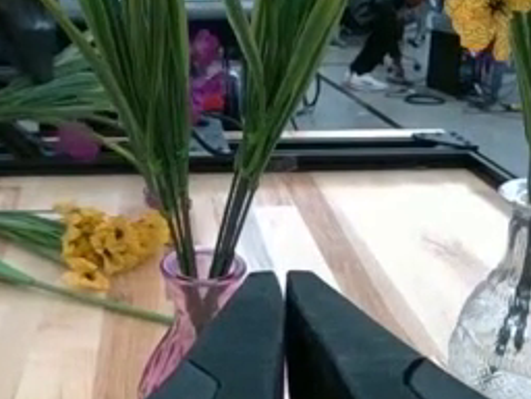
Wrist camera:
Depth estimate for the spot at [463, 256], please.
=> 59.4 cm
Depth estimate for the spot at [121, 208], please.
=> 66.5 cm
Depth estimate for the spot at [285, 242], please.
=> 60.6 cm
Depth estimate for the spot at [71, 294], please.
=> 49.4 cm
